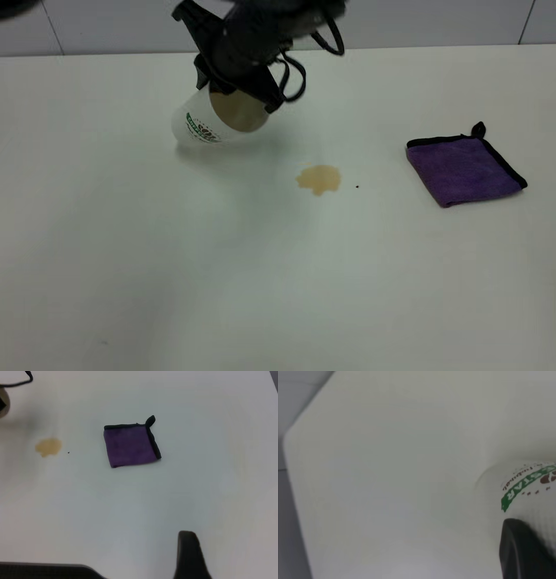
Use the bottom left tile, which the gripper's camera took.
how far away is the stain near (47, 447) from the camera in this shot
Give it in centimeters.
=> approximately 59.3 cm
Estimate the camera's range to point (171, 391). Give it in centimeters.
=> approximately 69.2 cm
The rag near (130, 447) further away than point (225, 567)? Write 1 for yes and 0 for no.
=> 1
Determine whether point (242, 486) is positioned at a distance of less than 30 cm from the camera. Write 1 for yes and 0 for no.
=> 0
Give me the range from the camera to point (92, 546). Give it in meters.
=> approximately 0.476 m
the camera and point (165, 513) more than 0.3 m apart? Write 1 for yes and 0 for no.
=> 1
